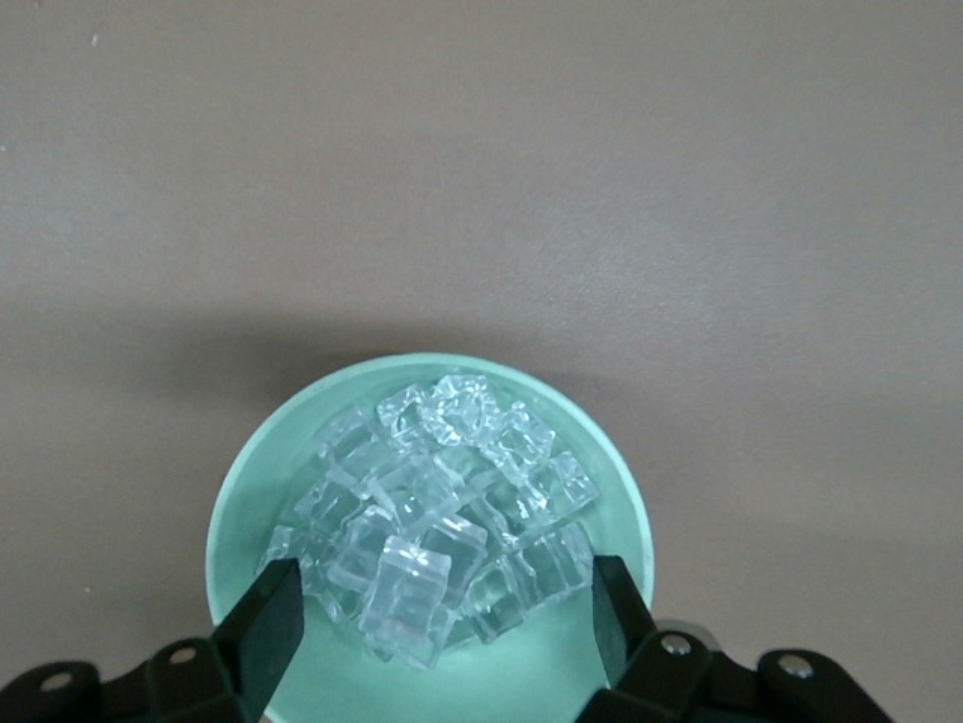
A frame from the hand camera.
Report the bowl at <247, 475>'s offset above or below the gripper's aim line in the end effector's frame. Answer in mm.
up: 24 mm
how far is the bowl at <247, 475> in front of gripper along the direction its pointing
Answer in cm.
1.7 cm
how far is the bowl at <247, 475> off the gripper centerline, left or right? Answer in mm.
left: 62 mm
